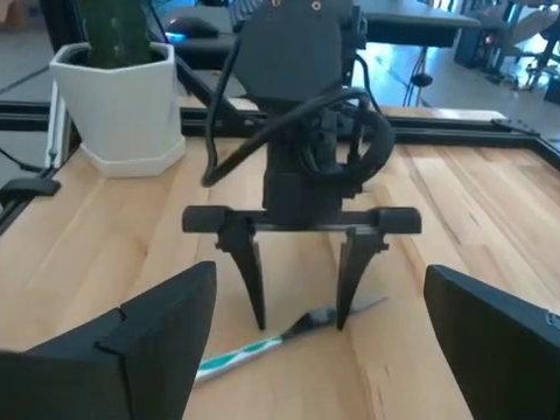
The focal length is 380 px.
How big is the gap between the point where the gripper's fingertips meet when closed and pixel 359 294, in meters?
0.25

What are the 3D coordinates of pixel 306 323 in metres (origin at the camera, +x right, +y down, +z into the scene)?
(0.022, 0.093, 0.309)

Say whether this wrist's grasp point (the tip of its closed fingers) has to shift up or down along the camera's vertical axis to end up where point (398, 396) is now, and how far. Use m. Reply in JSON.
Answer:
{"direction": "down", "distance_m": 0.112}

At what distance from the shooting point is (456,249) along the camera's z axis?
40.1cm

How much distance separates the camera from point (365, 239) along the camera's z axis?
28.3 cm

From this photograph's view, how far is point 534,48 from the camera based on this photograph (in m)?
4.41

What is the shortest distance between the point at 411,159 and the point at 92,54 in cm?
44.5

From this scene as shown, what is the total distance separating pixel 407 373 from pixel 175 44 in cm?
82.9

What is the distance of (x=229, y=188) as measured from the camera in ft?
1.57

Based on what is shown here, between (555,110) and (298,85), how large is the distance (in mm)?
4291

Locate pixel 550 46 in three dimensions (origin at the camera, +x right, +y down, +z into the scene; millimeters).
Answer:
(3107, -1883, 4224)

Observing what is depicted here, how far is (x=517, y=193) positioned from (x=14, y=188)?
631 millimetres

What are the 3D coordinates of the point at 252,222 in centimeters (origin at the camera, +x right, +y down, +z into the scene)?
(-2.1, 1.0, 29.7)

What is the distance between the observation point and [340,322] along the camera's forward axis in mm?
305

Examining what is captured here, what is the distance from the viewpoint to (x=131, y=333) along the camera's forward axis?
0.213 feet

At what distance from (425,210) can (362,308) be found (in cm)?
19.0

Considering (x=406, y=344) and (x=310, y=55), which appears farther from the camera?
(x=406, y=344)

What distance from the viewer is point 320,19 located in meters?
0.22

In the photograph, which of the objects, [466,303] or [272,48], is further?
[272,48]

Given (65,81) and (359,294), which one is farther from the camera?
(65,81)

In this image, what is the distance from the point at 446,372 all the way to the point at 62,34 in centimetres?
57.3

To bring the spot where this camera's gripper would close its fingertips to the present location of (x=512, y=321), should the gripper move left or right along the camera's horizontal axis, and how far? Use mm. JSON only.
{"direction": "right", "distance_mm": 29}

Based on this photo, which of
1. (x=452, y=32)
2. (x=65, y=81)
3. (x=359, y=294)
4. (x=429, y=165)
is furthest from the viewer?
(x=452, y=32)

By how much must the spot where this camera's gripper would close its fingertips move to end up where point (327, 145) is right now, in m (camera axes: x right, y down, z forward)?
(0.021, -0.067, 0.170)

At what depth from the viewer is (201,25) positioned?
907 mm

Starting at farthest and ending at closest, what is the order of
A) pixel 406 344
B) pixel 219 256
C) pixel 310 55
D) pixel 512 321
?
pixel 219 256
pixel 406 344
pixel 310 55
pixel 512 321

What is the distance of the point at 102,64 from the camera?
0.43m
